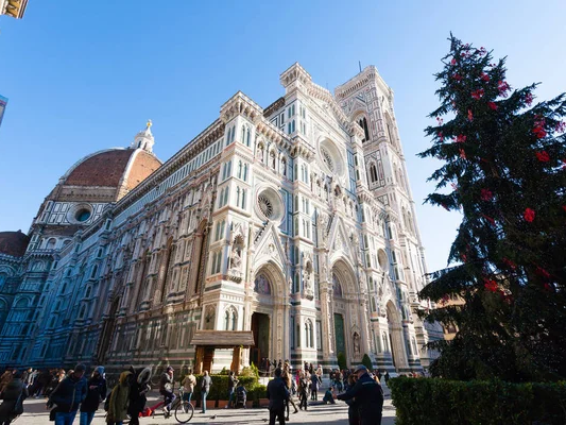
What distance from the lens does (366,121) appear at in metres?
46.1

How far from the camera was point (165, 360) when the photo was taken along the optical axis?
16863mm

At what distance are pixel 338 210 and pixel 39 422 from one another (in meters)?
22.1

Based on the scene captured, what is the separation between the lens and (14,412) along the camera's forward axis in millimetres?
5612

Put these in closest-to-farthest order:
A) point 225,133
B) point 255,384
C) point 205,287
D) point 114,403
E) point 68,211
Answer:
point 114,403 < point 255,384 < point 205,287 < point 225,133 < point 68,211

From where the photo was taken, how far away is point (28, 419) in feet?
30.3

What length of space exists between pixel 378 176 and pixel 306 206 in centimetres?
2199

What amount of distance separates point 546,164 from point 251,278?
547 inches

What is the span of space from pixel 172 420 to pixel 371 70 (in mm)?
53501

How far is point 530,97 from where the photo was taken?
338 inches

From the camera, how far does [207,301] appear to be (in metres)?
15.4

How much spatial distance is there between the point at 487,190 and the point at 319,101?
2694 centimetres

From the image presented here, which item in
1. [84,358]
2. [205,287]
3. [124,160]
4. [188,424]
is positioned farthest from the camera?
[124,160]

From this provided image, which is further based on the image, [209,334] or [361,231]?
[361,231]

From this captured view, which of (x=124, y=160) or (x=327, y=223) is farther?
(x=124, y=160)

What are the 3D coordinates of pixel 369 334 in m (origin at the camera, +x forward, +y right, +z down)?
(23.02, 6.81, 9.58)

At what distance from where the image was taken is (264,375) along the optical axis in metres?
15.8

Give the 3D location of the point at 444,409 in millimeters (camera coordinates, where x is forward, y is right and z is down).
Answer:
(5286, 2950, 3591)

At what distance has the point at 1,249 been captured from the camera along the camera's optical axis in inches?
1892

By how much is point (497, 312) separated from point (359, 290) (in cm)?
1781

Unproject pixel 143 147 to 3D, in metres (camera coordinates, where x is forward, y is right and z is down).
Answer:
(77.34, -36.12, -17.05)

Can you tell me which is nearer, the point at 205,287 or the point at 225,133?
the point at 205,287

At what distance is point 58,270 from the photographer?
42.6m
